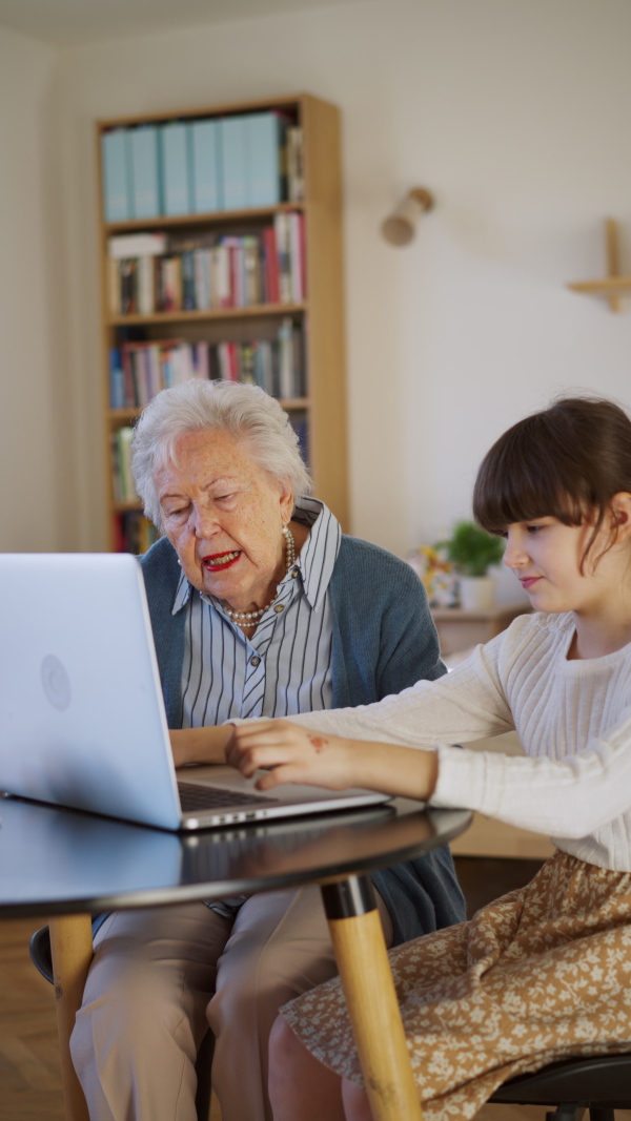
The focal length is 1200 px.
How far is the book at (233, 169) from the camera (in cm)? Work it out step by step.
Edges: (232, 117), (235, 209)
Actual span ~ 33.7 cm
Apparent span = sqrt((235 - 232)**2 + (209 - 117)**2) = 92 px
Distance from the camera = focal length * actual span / apparent span = 1200 * 33.7 / 92 = 439.6 cm
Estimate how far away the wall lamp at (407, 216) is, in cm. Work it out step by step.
Edges: (428, 189), (388, 243)
Actual span ~ 23.2 cm
Apparent span = sqrt((428 - 388)**2 + (243 - 189)**2) = 67 px
Distance from the camera = focal length * actual span / apparent span = 1200 * 23.2 / 67 = 415.5 cm
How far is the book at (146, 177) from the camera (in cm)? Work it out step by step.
Edges: (143, 126), (146, 217)
Actual span ~ 34.5 cm
Apparent span = sqrt((146 - 143)**2 + (217 - 126)**2) = 91 px
Distance from the camera = focal length * actual span / apparent span = 1200 * 34.5 / 91 = 454.9 cm
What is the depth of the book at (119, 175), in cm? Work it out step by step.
Edges: (115, 129), (119, 220)
Actual span ~ 34.9 cm
Apparent span = sqrt((119 - 115)**2 + (220 - 129)**2) = 91 px
Distance from the camera = focal length * actual span / apparent span = 1200 * 34.9 / 91 = 460.2 cm
